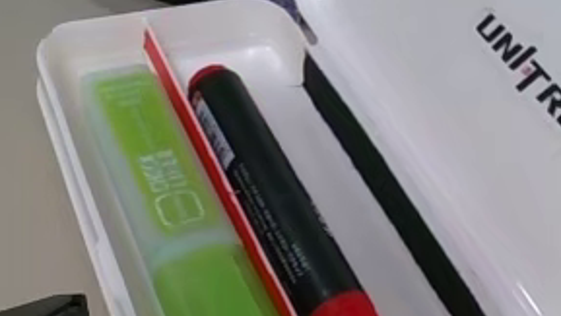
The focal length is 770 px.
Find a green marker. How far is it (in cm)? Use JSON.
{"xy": [220, 315], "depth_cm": 18.3}
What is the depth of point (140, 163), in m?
0.211
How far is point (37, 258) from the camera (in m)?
0.209
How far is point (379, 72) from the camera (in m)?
0.236
